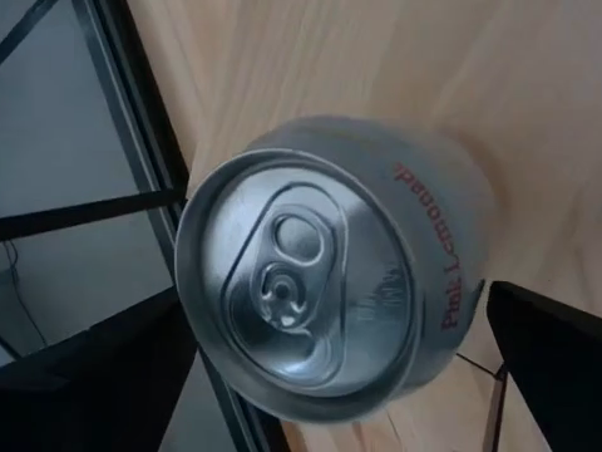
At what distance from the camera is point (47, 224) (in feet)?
0.641

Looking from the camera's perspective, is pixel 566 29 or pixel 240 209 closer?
pixel 240 209

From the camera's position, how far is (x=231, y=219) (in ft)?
0.302

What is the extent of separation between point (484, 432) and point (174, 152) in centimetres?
26.4

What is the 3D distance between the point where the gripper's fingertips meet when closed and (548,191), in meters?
0.094

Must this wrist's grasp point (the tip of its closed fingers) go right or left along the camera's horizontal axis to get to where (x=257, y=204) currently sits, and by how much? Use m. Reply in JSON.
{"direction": "left", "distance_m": 0.023}

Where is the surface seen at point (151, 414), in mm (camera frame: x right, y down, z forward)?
(-29, 37, 80)

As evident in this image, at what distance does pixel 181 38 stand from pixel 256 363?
247 mm

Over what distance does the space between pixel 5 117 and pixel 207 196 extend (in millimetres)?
1947

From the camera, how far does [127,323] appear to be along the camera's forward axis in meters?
0.079

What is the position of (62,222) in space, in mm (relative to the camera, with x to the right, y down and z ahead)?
(-117, -2, 202)

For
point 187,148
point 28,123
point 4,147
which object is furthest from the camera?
point 4,147

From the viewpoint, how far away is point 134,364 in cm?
7.2

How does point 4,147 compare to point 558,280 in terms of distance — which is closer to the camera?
point 558,280

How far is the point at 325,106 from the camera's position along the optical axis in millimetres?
189

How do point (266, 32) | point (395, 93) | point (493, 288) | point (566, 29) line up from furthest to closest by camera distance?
1. point (266, 32)
2. point (395, 93)
3. point (566, 29)
4. point (493, 288)

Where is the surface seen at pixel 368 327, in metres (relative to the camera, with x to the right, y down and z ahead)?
(0.014, 0.021, 0.085)

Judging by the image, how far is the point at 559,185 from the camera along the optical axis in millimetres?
146

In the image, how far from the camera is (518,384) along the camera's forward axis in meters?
0.093

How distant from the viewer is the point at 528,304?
0.291ft

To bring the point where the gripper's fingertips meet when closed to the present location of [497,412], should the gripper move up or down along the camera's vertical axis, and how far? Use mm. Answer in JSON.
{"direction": "down", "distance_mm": 82}

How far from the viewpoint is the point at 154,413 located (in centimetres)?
8.1

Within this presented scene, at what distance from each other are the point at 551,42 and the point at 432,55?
0.042 meters

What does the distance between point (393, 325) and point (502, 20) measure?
0.128m

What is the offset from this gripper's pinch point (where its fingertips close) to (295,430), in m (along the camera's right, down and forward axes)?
(-0.018, 0.129, 0.185)

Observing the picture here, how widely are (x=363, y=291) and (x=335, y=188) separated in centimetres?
2.2

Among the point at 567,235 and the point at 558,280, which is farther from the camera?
the point at 558,280
